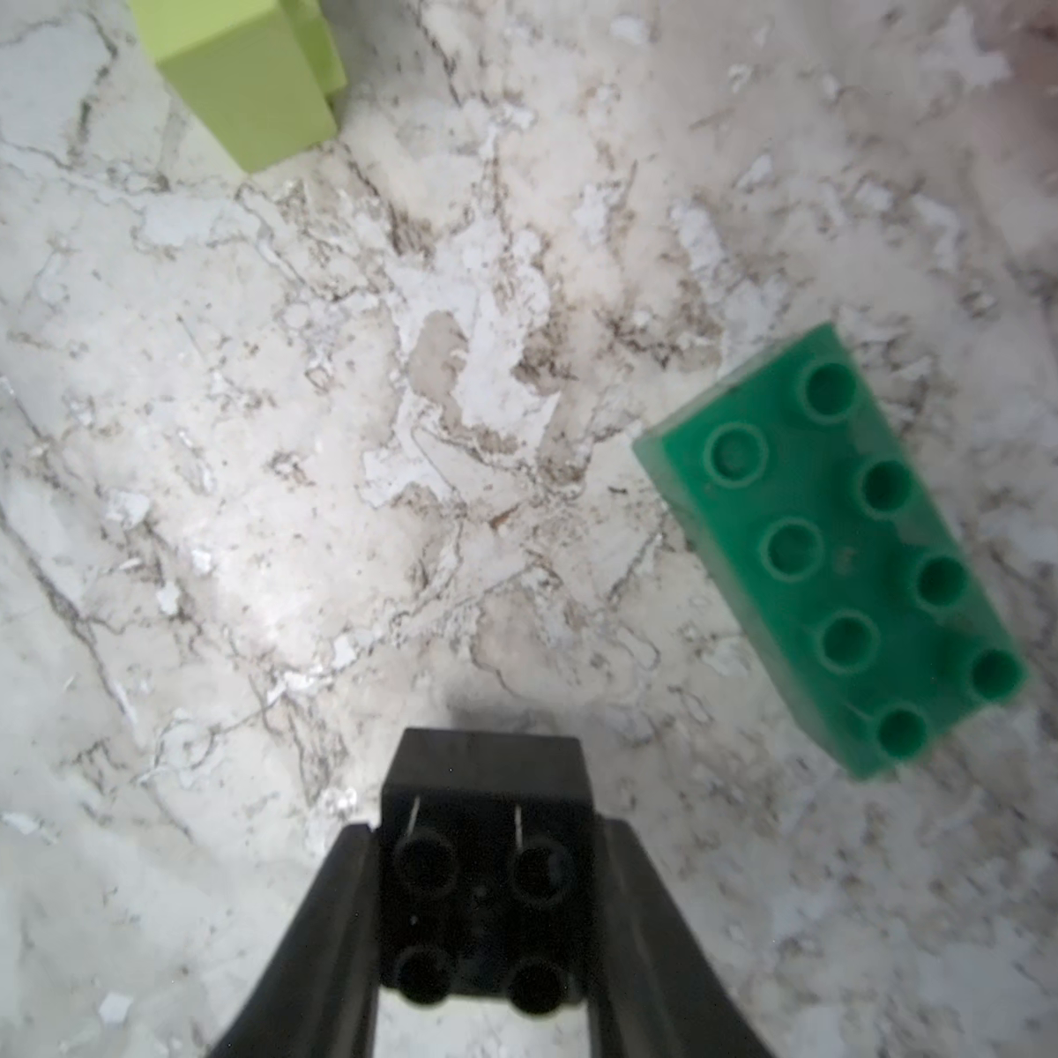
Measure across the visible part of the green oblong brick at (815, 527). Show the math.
True span ≈ 6.4 cm
Edges: (725, 379), (941, 733)
Span in pixels = √((941 − 725)² + (733 − 379)²) = 415 px
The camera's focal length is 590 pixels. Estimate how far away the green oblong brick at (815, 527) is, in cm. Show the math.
Distance = focal length × true span / span in pixels = 590 × 6.4 / 415 = 9.1 cm
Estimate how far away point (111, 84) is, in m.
0.111
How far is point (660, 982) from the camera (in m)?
0.054
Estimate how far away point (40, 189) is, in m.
0.113
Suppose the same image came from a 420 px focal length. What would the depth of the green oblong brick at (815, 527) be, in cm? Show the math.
Distance = focal length × true span / span in pixels = 420 × 6.4 / 415 = 6.5 cm
